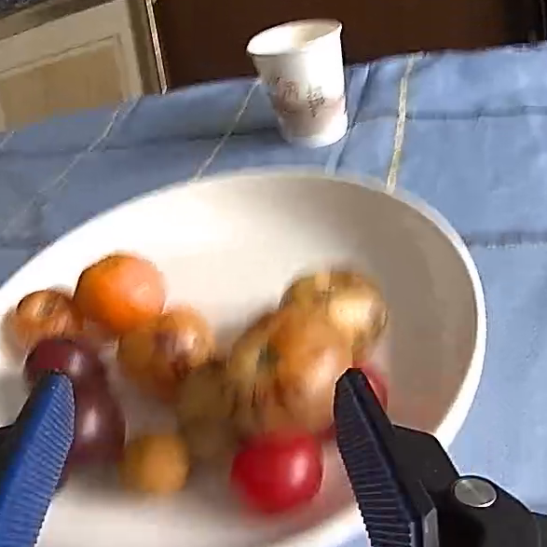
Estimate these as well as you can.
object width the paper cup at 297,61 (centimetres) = 6.1
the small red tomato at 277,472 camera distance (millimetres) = 180
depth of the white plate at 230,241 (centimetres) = 34.3
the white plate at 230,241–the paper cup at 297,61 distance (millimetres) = 153
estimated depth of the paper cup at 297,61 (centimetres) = 40.2
